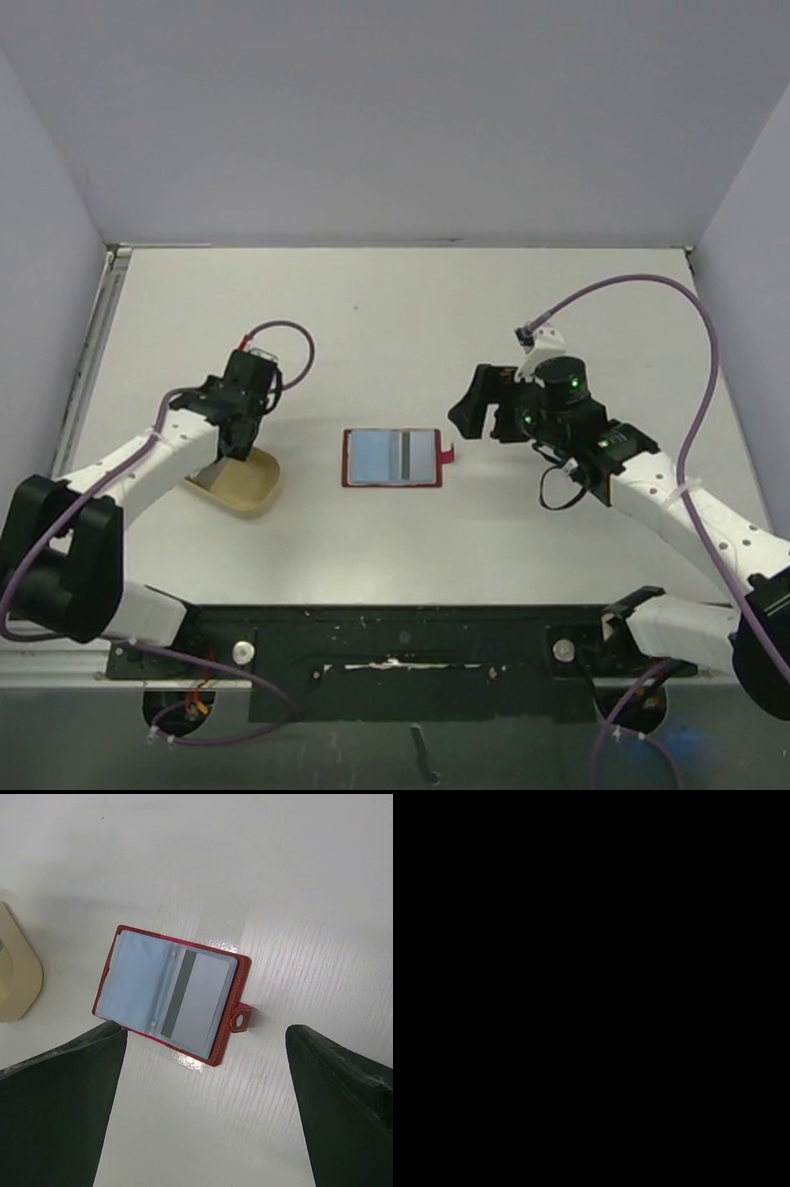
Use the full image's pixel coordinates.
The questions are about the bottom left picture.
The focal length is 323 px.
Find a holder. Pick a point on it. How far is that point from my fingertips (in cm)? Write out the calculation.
Where the fingertips would meet: pixel (204, 1028), depth ≈ 14.9 cm
Holder: pixel (171, 993), depth ≈ 31.3 cm
Ahead = object depth − fingertip depth = 31.3 − 14.9 = 16.4 cm
Right of the fingertips ≈ -3.5 cm
Down from the fingertips ≈ -1.3 cm
Total distance = √(ahead² + right² + down²) = √(16.4² + (-3.5)² + (-1.3)²) = 16.8 cm
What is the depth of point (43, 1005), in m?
0.397
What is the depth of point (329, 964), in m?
0.260
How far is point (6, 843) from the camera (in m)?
0.462
